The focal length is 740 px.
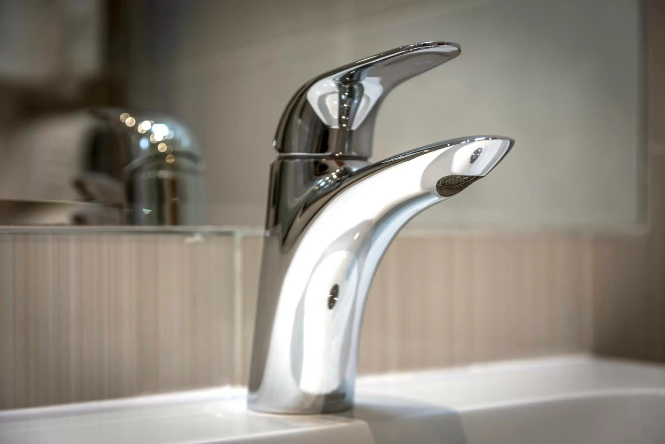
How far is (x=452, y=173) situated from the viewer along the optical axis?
0.33 metres

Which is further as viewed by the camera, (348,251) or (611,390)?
(611,390)

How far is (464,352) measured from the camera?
22.5 inches

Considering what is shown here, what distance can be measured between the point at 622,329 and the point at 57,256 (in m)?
0.48

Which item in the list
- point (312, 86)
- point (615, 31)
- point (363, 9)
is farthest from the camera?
point (615, 31)

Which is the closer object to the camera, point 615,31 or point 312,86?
point 312,86

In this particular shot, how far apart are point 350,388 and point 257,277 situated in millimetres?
112

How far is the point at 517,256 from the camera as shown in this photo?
598 mm

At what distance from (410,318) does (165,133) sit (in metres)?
0.22

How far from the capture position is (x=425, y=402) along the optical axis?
0.44m

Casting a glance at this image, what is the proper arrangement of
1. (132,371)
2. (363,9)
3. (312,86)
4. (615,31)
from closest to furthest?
(312,86), (132,371), (363,9), (615,31)

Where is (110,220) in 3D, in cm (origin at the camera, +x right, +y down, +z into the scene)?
(-13, 0, 44)

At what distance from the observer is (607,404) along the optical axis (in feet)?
1.57

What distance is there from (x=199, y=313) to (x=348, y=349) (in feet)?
0.38

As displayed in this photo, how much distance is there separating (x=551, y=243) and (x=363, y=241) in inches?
11.5

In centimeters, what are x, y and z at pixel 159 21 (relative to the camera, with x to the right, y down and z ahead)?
(-11, -12, 46)

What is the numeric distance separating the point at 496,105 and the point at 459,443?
11.8 inches

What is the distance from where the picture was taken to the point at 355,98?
37 centimetres

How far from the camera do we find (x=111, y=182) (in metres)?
0.44

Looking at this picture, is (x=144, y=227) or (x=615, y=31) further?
(x=615, y=31)

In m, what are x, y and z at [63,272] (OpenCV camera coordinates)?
(-0.15, 0.03, 0.42)

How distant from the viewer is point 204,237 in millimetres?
468

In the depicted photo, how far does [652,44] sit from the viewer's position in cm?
68
